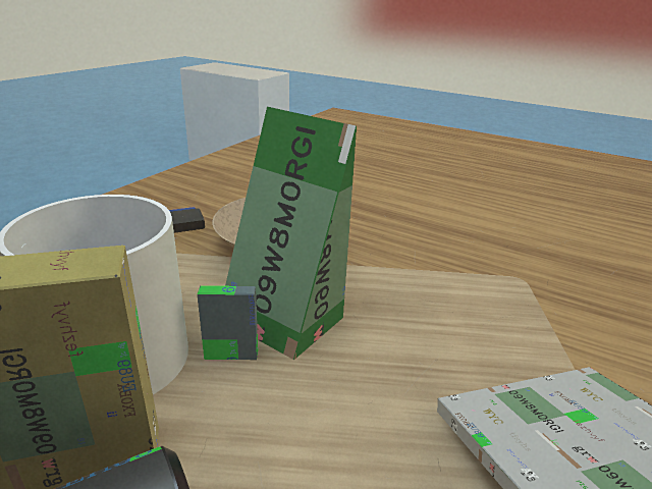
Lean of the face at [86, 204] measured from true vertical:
1 degree
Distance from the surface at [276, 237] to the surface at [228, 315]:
6.1 centimeters
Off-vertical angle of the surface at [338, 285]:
0 degrees
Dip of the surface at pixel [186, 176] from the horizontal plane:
0 degrees
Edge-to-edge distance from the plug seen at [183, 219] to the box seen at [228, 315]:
18.1 centimeters
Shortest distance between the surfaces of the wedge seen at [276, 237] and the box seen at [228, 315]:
0.8 centimeters
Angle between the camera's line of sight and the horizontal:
29 degrees
